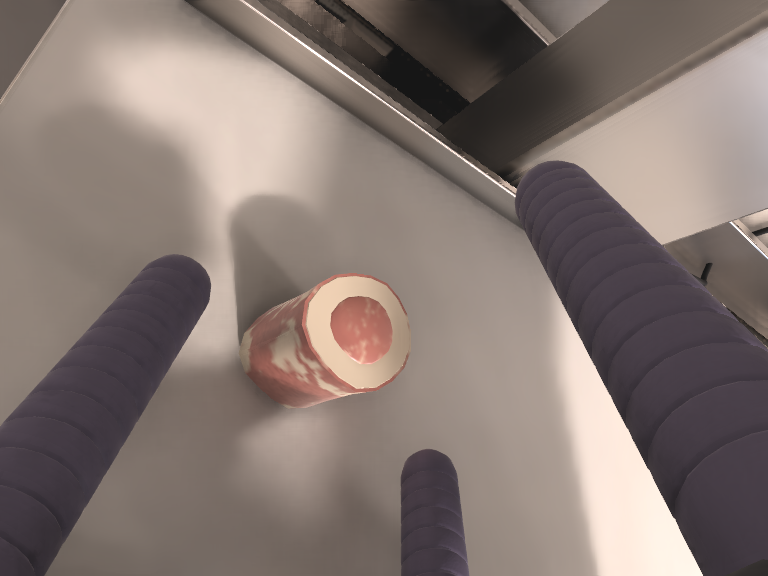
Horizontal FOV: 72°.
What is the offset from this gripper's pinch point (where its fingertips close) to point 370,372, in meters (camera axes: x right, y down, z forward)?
(-0.004, 0.017, 0.016)

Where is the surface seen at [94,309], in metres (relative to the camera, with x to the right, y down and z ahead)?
(-0.085, 0.006, 0.155)

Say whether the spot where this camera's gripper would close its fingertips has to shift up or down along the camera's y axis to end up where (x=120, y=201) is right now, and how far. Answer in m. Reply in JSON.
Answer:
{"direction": "up", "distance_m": 0.036}

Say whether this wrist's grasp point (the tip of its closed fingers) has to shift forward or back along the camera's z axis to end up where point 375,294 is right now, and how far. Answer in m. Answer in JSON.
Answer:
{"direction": "forward", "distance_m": 0.026}

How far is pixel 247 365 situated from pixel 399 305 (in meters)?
0.05

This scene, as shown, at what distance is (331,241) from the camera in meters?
0.22

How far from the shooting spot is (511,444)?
247 millimetres

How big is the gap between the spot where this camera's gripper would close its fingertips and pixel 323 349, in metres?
0.02

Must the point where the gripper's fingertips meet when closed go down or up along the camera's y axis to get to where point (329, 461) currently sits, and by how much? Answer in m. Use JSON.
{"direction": "down", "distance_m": 0.053}

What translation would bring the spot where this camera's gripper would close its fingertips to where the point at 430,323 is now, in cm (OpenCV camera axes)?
(2.1, 0.7, 9.6)

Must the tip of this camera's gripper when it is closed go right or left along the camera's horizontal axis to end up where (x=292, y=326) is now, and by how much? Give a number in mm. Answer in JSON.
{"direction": "left", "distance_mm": 27}

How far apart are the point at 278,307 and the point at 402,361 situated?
4.6 cm

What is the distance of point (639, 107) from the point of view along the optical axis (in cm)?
23.8

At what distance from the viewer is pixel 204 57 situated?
20.4cm

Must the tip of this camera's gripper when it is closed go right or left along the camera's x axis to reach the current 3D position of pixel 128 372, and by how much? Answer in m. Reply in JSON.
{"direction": "left", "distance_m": 0.045}

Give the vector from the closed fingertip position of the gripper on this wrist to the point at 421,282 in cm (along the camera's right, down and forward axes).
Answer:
(1.7, -1.1, 10.0)

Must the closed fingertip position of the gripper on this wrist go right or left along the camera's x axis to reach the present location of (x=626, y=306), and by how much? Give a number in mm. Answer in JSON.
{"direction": "right", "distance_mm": 29}

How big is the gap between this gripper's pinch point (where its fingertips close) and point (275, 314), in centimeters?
4.6

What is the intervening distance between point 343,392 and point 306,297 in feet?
0.10

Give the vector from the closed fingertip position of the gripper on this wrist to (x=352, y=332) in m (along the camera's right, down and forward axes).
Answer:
(-0.009, 0.005, 0.016)
